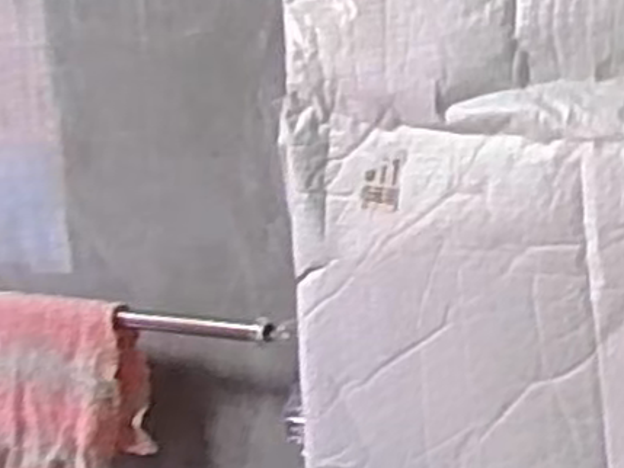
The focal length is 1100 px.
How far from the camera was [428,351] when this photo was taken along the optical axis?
0.572 metres

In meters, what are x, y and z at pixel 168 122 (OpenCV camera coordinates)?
(-0.113, -0.087, 0.875)

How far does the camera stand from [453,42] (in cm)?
53.3

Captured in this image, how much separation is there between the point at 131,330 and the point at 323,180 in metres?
0.293

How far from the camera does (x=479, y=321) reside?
0.543 m

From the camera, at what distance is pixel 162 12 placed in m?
0.844

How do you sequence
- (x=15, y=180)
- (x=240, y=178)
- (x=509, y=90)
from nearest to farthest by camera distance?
(x=509, y=90) < (x=240, y=178) < (x=15, y=180)

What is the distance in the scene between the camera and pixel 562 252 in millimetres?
498

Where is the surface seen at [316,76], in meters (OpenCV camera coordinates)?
(0.003, -0.087, 0.607)

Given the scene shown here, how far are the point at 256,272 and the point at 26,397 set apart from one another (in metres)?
0.235

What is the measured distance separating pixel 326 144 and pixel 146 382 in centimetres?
34.4

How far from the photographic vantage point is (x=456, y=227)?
54.0 cm

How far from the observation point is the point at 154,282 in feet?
2.859

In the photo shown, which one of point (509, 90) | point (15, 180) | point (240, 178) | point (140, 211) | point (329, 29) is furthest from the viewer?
point (15, 180)

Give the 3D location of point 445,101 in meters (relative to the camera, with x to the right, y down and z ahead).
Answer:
(0.066, -0.066, 0.540)

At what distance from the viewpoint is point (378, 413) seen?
1.983 feet

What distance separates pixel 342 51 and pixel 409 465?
227mm

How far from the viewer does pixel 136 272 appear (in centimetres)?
88.8

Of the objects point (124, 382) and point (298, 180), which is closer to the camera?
point (298, 180)

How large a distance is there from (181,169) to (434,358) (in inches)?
14.27

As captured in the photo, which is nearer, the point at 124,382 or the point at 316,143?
the point at 316,143

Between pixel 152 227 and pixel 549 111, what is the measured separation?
46.1cm
